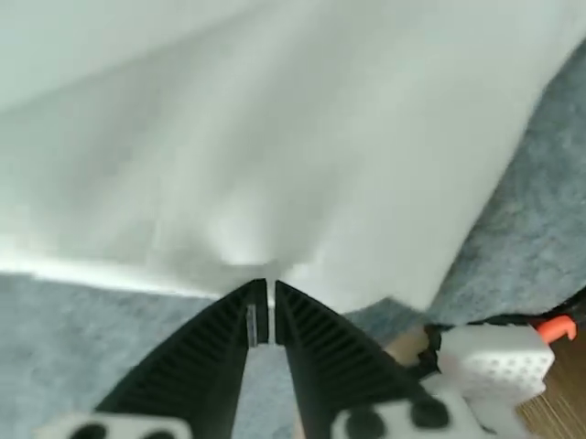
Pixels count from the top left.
Camera-to-pixel (479, 155) range in cm?
12.1 centimetres
What's the length of the vector from pixel (409, 390) to pixel (467, 178) in cm?
7.0 centimetres
What distance separates pixel (263, 111) from the camera in cm?
9.7 centimetres
Pixel (263, 111) to pixel (265, 402), how far in cm?
13.2 centimetres
Given pixel (409, 390) and pixel (265, 402), return the one closer to the camera.
pixel (409, 390)
Could you figure out which of pixel (130, 239) and pixel (110, 88) is farther away?
pixel (130, 239)
How far is pixel (110, 88) to pixel (130, 239) in cm?
4.1 centimetres
